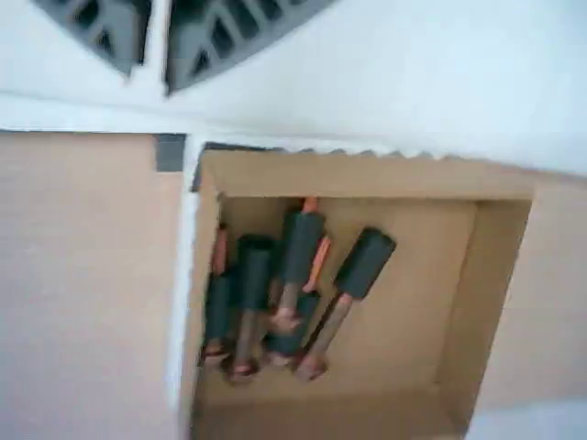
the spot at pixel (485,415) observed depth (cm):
31
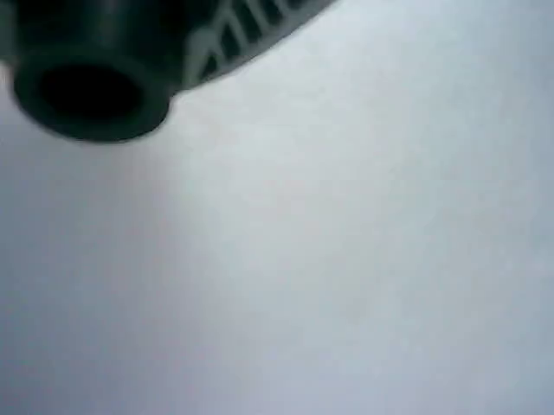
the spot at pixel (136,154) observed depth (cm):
15
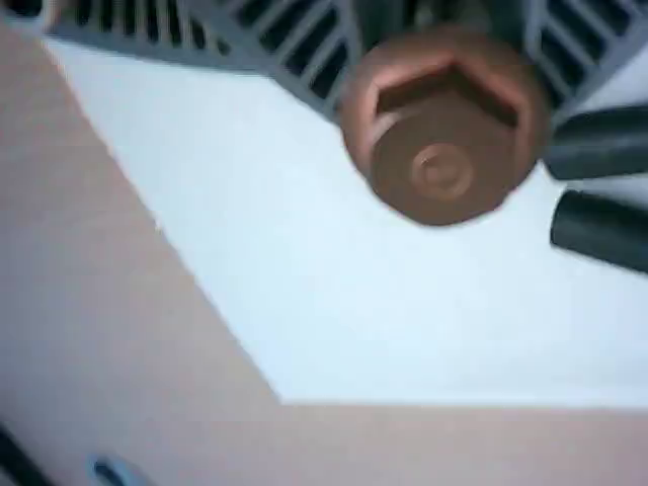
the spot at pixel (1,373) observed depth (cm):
19
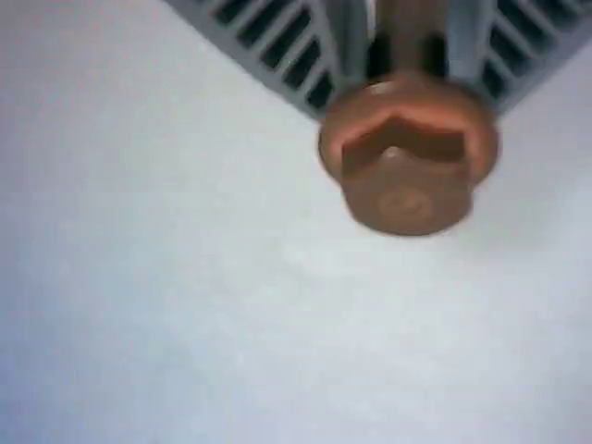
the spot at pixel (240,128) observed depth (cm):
15
